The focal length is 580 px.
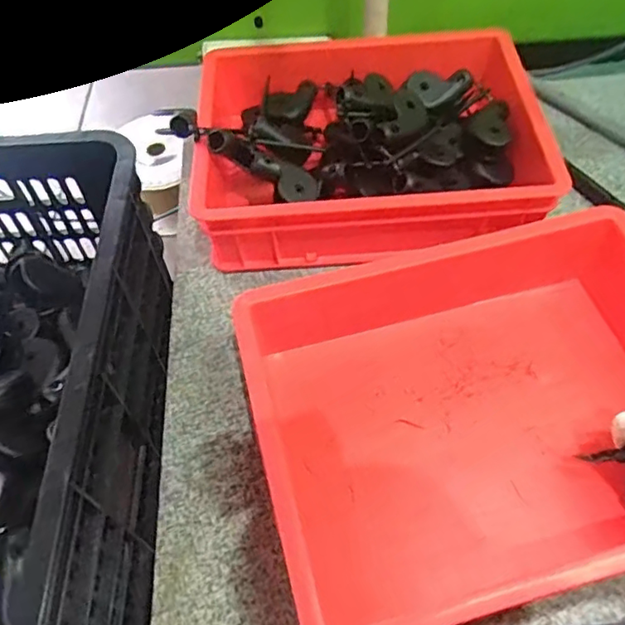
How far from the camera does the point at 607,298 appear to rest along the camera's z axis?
19.99 inches

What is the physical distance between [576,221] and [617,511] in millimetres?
242

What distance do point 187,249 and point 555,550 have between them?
0.430 m

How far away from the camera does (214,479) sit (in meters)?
0.473

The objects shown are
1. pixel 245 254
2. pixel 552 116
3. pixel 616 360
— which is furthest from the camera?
pixel 552 116

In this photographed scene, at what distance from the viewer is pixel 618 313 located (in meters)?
0.502

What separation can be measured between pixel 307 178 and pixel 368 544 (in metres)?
0.337

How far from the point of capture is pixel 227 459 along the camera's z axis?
18.94 inches

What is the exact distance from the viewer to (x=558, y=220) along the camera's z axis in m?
0.527

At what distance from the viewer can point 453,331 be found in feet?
1.738

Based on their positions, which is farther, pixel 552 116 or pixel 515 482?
pixel 552 116

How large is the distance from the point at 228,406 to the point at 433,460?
17.8 centimetres

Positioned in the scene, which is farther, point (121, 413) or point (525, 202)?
point (525, 202)

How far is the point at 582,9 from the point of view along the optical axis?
106.7 cm

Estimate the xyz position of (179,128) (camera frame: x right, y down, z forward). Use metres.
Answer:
(-0.132, -0.183, 0.581)

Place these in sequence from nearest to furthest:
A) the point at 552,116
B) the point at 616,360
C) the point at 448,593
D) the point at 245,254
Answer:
1. the point at 448,593
2. the point at 616,360
3. the point at 245,254
4. the point at 552,116

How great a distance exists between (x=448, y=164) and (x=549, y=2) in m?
0.773

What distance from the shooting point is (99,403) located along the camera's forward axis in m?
0.413

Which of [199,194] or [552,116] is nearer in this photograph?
[199,194]

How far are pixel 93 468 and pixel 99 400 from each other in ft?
0.153

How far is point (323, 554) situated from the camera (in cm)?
42.7

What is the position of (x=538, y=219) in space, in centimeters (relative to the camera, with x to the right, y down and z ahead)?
(21.7, -9.0, 56.2)

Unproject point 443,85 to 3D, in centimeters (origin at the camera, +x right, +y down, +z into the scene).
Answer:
(14.0, -24.2, 62.3)
